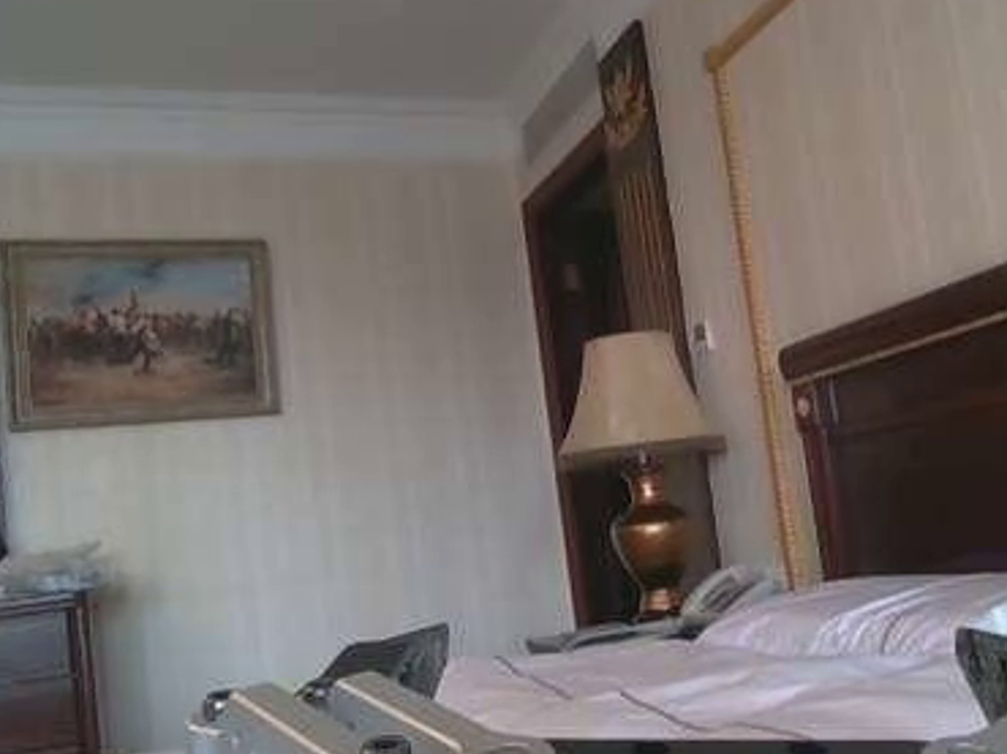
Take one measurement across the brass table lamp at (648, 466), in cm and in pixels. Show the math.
Physical size ~ 57.5 cm
Edges: (588, 344), (687, 545)
Size in the image = sqrt((687 - 588)**2 + (545 - 344)**2) = 224 px
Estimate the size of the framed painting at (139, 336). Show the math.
Physical size ~ 60.6 cm
Edges: (133, 241), (145, 420)
Size in the image = sqrt((145 - 133)**2 + (420 - 241)**2) = 179 px
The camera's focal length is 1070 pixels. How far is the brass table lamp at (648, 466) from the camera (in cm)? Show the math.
Distance = focal length * physical size / size in the image = 1070 * 57.5 / 224 = 274.7 cm
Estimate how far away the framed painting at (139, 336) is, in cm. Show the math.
Distance = focal length * physical size / size in the image = 1070 * 60.6 / 179 = 362.2 cm
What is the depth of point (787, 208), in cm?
247.2
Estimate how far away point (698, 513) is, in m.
2.928
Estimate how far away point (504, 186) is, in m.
4.149
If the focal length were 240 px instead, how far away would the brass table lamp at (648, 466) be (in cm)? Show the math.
Distance = focal length * physical size / size in the image = 240 * 57.5 / 224 = 61.6 cm
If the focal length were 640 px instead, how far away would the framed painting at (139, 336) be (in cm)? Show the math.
Distance = focal length * physical size / size in the image = 640 * 60.6 / 179 = 216.7 cm
